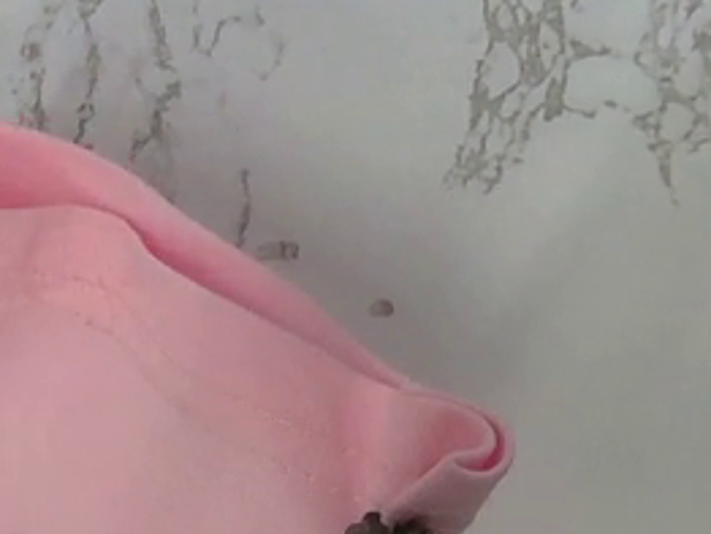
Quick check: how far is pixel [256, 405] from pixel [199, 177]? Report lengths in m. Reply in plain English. Roughly 0.055 meters.
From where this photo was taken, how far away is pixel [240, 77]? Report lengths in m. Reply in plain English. Approximately 0.235 meters.
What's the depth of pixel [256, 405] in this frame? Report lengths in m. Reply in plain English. That's 0.208 meters.
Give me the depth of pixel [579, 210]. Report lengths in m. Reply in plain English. I'd say 0.249 meters.
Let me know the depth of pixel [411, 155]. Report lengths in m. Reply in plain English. It's 0.242 meters away.
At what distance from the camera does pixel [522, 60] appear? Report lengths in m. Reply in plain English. 0.247 meters from the camera.
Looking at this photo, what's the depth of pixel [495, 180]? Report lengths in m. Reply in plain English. Somewhere near 0.246 meters.
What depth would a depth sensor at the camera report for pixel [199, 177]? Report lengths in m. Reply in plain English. The camera is 0.234 meters from pixel [199, 177].
